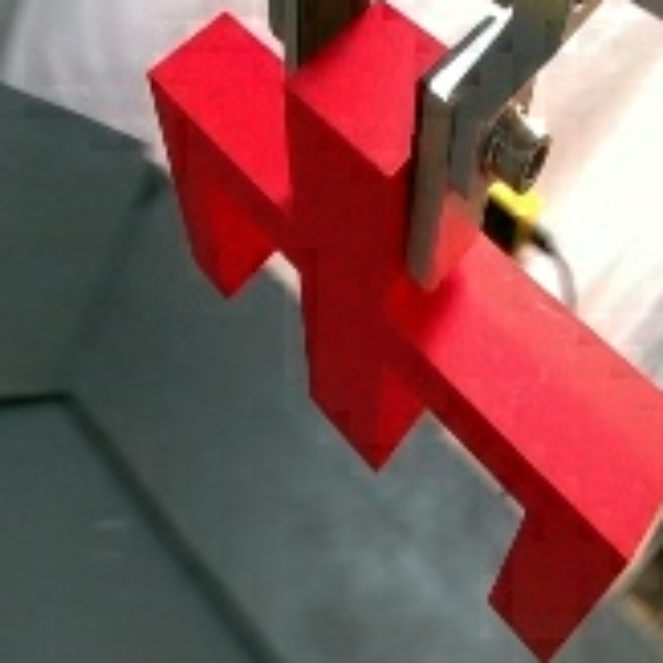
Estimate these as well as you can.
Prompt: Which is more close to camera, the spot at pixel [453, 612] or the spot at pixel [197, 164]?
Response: the spot at pixel [197, 164]

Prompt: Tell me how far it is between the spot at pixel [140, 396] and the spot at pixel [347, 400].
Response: around 17 inches

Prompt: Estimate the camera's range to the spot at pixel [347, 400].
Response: around 7 inches

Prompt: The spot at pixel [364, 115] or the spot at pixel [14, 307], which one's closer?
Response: the spot at pixel [364, 115]

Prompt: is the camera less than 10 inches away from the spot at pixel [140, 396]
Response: nope

